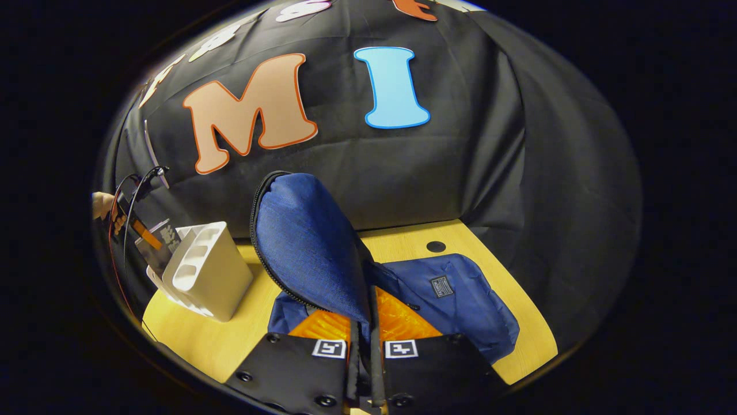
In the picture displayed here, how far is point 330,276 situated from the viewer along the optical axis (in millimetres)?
98

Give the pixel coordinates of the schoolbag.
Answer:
(460,300)

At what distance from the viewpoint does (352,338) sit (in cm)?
7.3

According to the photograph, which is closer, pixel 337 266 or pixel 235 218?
pixel 337 266

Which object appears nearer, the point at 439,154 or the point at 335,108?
the point at 335,108

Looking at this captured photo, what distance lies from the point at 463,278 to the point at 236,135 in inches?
24.70

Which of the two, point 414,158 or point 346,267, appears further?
point 414,158

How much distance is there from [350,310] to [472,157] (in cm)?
54.4

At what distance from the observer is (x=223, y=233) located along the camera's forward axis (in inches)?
13.36

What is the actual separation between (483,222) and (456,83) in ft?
1.712

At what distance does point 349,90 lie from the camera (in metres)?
0.337

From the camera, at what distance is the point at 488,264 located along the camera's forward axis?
1.211ft

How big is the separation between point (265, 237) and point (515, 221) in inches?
27.61

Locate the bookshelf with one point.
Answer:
[201,271]

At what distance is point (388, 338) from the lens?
0.074 m

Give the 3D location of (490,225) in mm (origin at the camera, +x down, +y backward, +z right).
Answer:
(51, -557, 442)

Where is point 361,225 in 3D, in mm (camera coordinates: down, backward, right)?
(44, -546, -20)

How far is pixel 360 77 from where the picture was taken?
320 millimetres

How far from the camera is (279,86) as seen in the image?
0.970 feet
